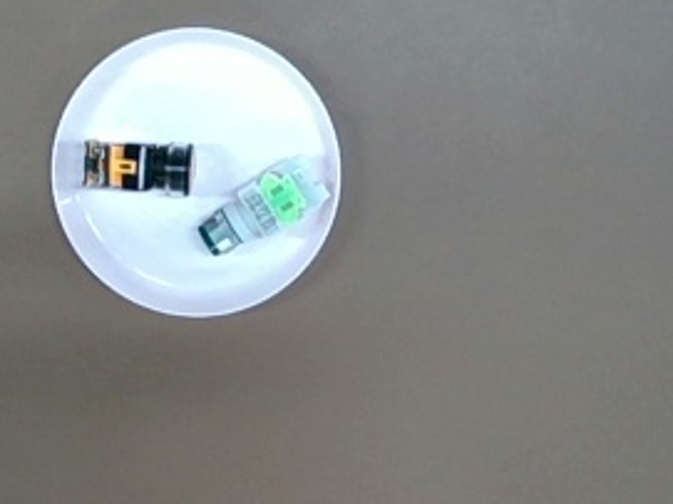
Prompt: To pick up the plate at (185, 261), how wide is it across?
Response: 18.6 cm

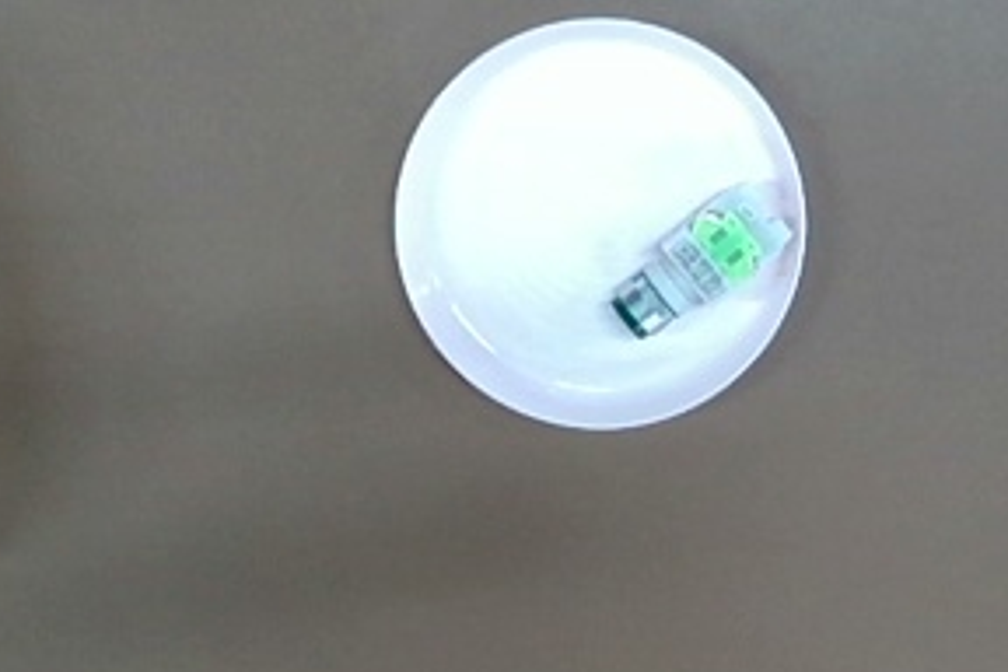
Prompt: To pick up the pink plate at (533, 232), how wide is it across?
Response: 18.5 cm

